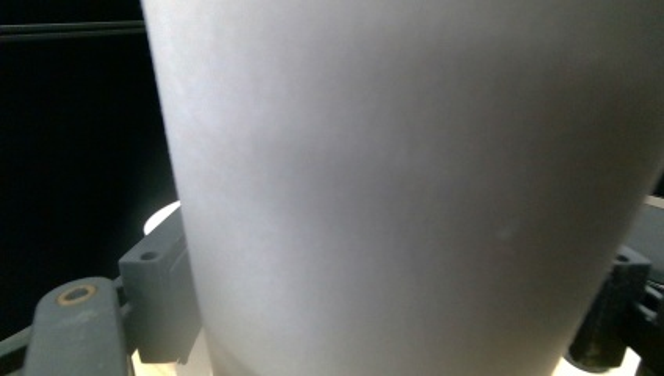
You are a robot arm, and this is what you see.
Q: Can you tell how far the point at column 36, row 63 is from the camera (meters)? Roughly is fine. Just the number.
A: 0.91
Q: For this image, is the point at column 110, row 72 less than 0.47 meters away from the camera? True or false?
A: false
Q: What's the as-the-crow-flies distance from the point at column 32, row 57 to the point at column 110, row 72 (meters)? Roughly is fine. Just the number.
A: 0.18
Q: What's the distance to the point at column 132, row 82 from the camera position (meters)? Roughly is fine. Just the number.
A: 1.09
Q: What's the z-distance of the point at column 101, row 65 from the camera (meters)? Roughly is fine. Just the number.
A: 1.02
Q: How far back from the lens is the point at column 69, row 71 (meters)? Roughly is fine. Just the number.
A: 0.96
Q: Estimate how far from the lens the point at column 32, row 57 is. I need it in meters. Roughly is fine. Just the number.
A: 0.90
